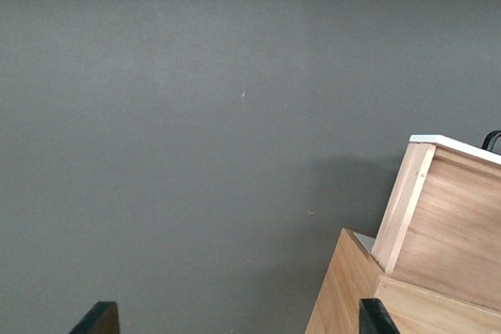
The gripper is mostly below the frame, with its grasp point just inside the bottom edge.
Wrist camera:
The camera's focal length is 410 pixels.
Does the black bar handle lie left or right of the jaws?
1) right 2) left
1
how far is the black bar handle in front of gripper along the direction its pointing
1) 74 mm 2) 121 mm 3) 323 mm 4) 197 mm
3
